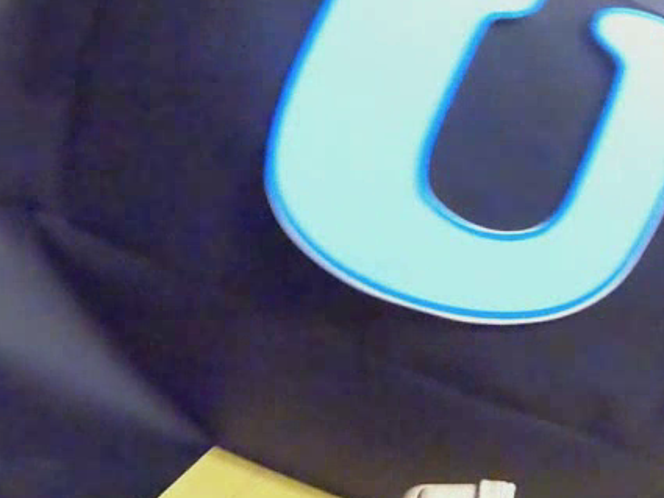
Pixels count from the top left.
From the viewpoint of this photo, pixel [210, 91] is 401 mm away.
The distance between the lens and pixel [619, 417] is 371 mm.
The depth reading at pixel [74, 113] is 447 mm.
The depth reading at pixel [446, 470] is 453 mm.
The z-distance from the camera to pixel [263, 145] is 398 mm.
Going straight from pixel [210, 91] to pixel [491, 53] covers 223 mm.
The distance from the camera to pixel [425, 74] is 350 mm.
